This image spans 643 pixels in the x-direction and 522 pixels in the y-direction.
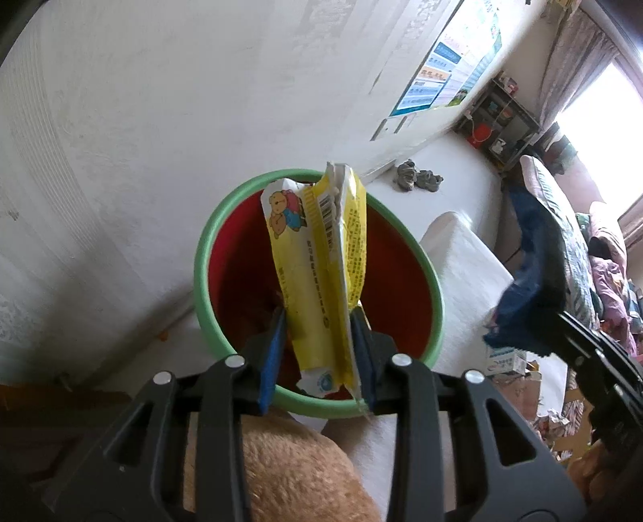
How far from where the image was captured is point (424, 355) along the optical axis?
18.6cm

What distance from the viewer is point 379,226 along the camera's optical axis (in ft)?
0.932

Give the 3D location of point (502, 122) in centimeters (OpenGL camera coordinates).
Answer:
(184.8, 132.1, -174.5)

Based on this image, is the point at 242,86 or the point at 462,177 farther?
the point at 462,177

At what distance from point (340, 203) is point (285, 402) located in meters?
0.129

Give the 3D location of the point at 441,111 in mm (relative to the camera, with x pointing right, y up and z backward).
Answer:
(623, 724, -1017)

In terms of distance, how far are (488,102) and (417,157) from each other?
150.6 centimetres

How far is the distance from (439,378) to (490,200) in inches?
73.92

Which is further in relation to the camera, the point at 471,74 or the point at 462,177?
the point at 462,177

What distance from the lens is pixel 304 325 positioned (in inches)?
4.40

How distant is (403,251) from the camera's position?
0.901 ft

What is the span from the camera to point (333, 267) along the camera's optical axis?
0.111 m

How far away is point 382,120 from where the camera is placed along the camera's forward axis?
60.4 cm

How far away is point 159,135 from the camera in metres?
0.188

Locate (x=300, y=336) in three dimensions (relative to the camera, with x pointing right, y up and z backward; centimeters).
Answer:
(-0.9, -4.0, -11.2)

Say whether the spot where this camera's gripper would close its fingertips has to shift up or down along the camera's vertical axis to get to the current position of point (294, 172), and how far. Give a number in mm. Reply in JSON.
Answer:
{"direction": "up", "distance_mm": 117}

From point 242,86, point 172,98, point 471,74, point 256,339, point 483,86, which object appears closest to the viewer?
point 256,339

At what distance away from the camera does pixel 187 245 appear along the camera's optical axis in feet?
1.223

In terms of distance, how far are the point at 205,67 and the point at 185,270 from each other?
367mm

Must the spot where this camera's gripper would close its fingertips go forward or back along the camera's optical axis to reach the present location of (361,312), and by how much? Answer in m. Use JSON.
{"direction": "back", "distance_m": 0.022}

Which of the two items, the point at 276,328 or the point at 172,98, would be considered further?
the point at 172,98

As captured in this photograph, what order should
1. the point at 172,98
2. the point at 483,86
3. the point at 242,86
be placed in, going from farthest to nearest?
the point at 483,86, the point at 242,86, the point at 172,98

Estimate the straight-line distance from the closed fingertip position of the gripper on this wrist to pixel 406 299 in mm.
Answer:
169

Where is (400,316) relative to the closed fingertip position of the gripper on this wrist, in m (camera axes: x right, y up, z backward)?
(0.093, -0.039, -0.137)

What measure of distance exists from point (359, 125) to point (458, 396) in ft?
1.891

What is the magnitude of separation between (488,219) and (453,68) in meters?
1.016

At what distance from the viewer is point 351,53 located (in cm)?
28.3
